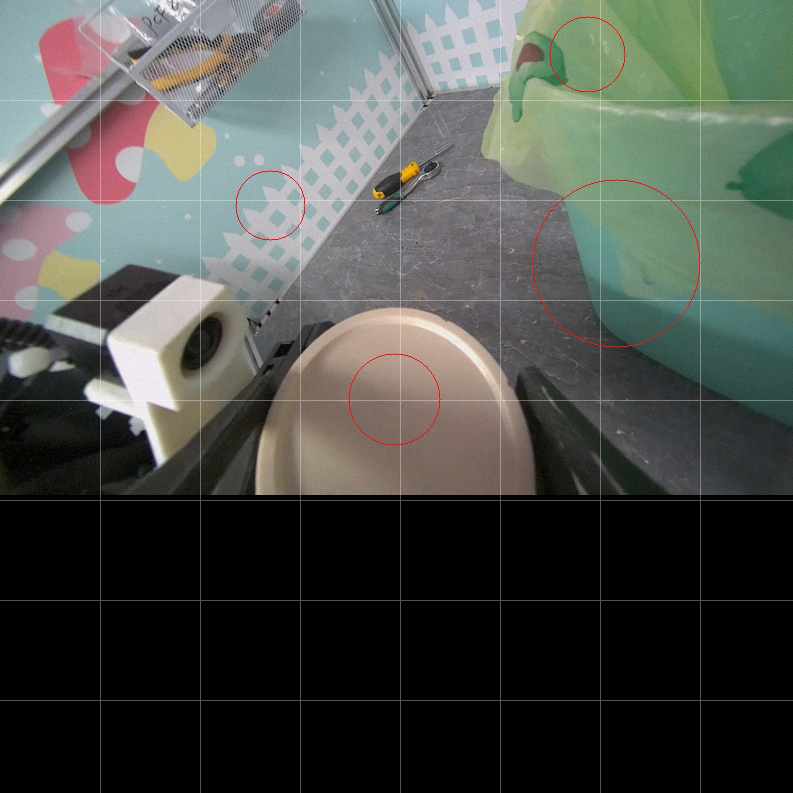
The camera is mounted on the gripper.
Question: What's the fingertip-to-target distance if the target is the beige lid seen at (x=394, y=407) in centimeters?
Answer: 1.1 cm in a straight line.

